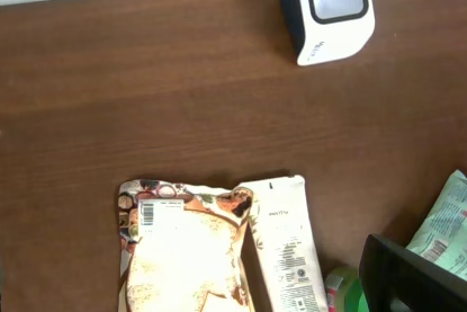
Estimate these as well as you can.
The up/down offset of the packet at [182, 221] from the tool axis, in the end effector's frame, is 19.1 cm down.
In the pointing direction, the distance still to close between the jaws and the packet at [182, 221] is 23.9 cm.
